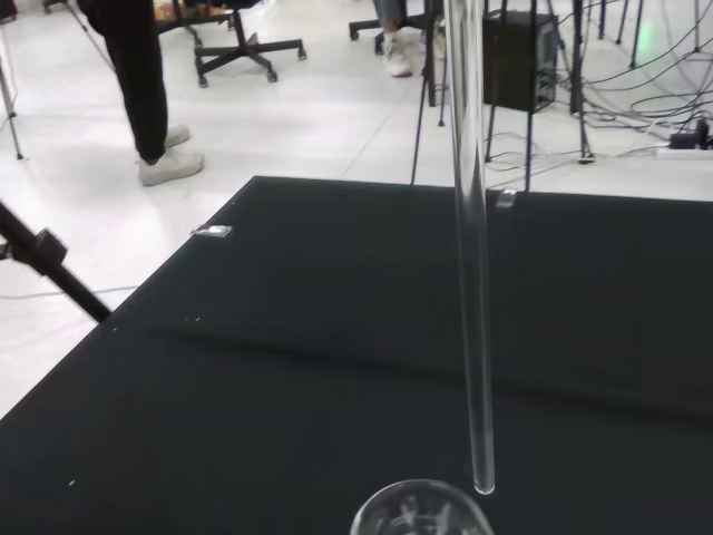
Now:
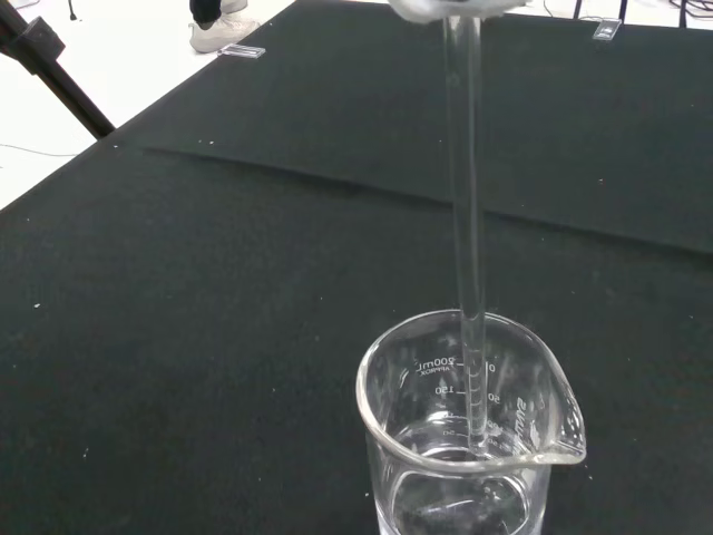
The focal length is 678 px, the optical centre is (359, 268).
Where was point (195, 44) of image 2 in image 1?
[142, 178]
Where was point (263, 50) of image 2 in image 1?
[229, 228]
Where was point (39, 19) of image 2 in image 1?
[45, 231]
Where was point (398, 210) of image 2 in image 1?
[358, 372]
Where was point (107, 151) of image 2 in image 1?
[108, 334]
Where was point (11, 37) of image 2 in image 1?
[24, 250]
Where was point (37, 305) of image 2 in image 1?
[71, 485]
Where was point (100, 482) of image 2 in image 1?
out of view
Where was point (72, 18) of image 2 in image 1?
[19, 157]
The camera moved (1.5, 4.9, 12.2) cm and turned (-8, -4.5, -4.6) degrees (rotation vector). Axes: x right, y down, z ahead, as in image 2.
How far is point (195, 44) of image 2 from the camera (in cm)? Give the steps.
In image 1: (142, 178)
Lens distortion: small
Corrected for the turn = (142, 178) rotated by (8, 4.5, 4.6) degrees = (206, 67)
Disparity in y = 67 - 44 = 23 px
Pixels from centre = 67 - 268 = -201 px
Depth = (focal length * move down - pixels from centre * move ahead) / disparity = (678 * 4.9 - (-201) * 12.2) / 23 = (3322.2 - (-2452.2)) / 23 = 5774.4 / 23 = 251.1 cm
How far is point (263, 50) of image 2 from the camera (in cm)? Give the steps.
In image 1: (229, 228)
Lens distortion: small
Corrected for the turn = (229, 228) rotated by (8, 4.5, 4.6) degrees = (289, 124)
Disparity in y = 124 - 50 = 74 px
Pixels from centre = 124 - 268 = -144 px
Depth = (focal length * move down - pixels from centre * move ahead) / disparity = (678 * 4.9 - (-144) * 12.2) / 74 = (3322.2 - (-1756.8)) / 74 = 5079 / 74 = 68.6 cm
